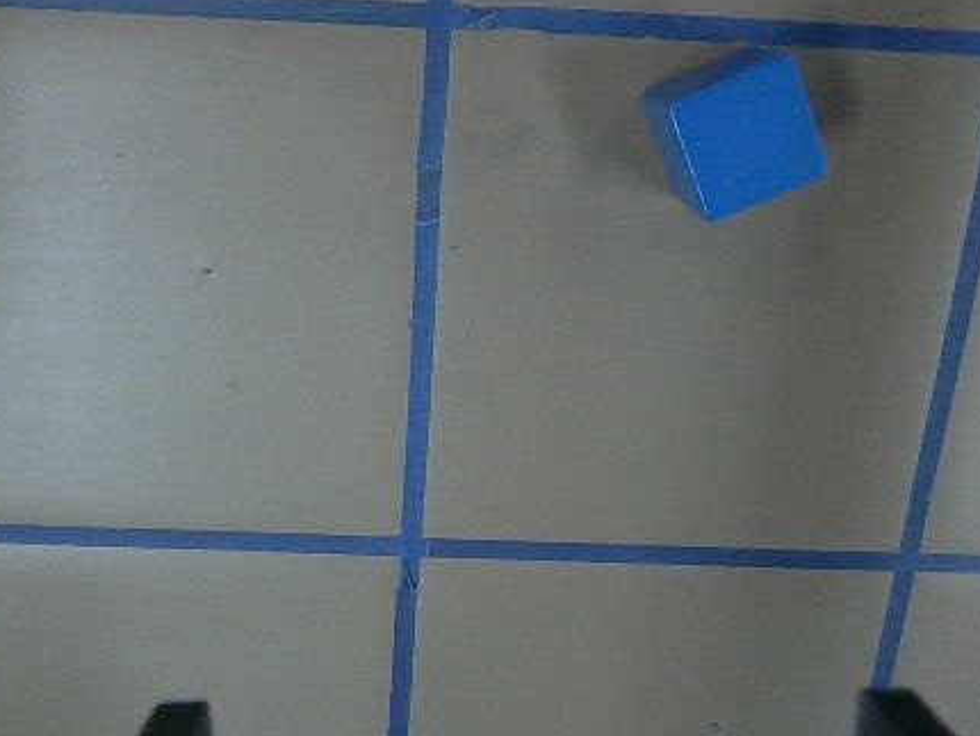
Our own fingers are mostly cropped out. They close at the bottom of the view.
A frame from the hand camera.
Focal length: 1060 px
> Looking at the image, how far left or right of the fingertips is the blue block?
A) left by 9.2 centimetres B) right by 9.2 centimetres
B
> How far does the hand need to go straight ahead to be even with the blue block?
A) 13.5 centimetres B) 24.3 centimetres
B
